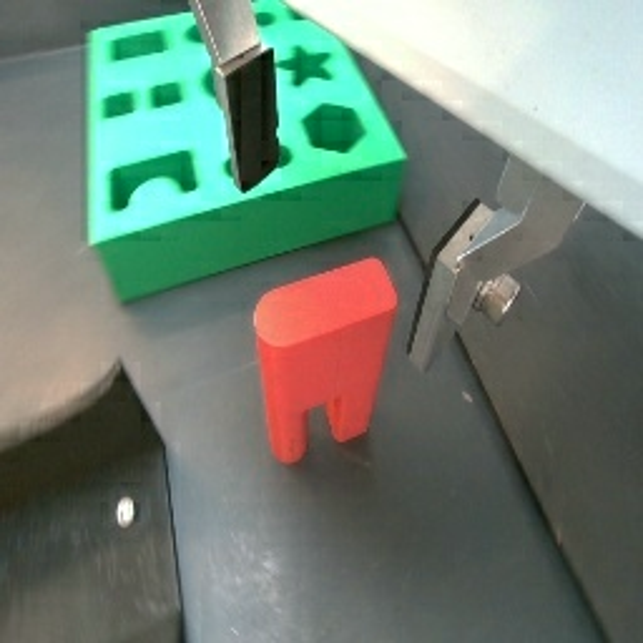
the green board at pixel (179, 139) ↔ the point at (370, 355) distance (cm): 21.1
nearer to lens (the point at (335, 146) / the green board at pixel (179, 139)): green board at pixel (179, 139)
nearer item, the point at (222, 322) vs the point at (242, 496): point at (242, 496)
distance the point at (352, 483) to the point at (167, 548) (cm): 10.9
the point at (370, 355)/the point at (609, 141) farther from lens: point at (370, 355)
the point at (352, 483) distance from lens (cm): 23.7
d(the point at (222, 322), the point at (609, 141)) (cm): 25.6
